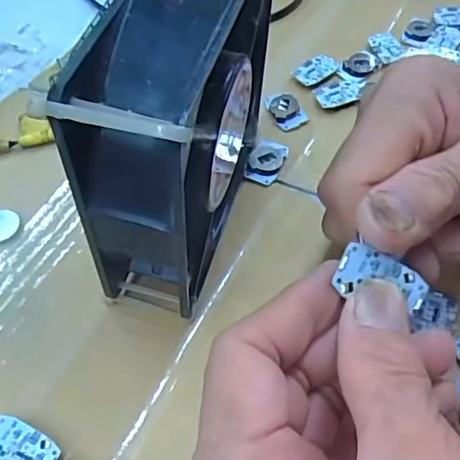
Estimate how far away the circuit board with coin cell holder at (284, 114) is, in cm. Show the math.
Edge pixels: (275, 94), (297, 128)
Actual size: about 2.3 cm
Size in the image = sqrt((297 - 275)^2 + (128 - 94)^2) = 40 px
Focal length: about 530 px
Distance from the camera = focal length * actual size / size in the image = 530 * 2.3 / 40 = 30.5 cm
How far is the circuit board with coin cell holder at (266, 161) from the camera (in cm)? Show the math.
Edge pixels: (274, 142), (258, 184)
Actual size: about 2.5 cm
Size in the image = sqrt((274 - 258)^2 + (184 - 142)^2) = 45 px
Distance from the camera = focal length * actual size / size in the image = 530 * 2.5 / 45 = 29.4 cm
